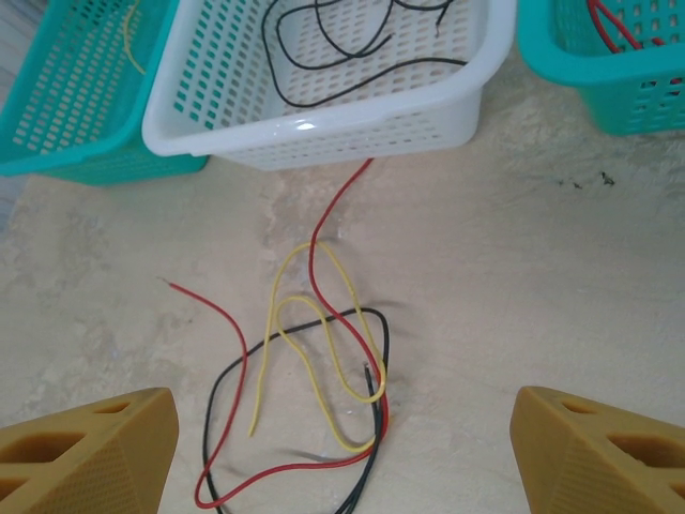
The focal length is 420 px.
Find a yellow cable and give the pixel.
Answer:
(259, 396)

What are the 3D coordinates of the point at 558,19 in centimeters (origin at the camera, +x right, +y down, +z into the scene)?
(10.7, -11.4, 20.4)

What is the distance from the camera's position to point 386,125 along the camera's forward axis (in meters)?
0.262

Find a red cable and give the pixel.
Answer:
(340, 193)

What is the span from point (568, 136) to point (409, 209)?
4.50 inches

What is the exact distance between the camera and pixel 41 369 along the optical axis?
1.505ft

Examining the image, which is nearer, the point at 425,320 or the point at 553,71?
the point at 553,71

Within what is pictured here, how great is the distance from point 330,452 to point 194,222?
0.839 ft

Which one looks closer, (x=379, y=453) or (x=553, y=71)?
(x=553, y=71)

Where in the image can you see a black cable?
(386, 334)

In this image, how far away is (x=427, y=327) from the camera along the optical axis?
0.909 feet

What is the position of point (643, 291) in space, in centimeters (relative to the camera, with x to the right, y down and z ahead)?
(16.6, 2.0, 22.8)

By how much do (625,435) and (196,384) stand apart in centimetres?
33.7

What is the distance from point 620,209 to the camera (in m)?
0.246

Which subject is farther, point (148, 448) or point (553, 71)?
point (553, 71)

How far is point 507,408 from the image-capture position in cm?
24.0

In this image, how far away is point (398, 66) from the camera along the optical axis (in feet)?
1.139

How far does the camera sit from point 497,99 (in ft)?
1.004

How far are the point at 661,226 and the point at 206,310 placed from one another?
0.337 meters

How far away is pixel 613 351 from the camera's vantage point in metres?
0.226

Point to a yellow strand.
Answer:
[126, 41]
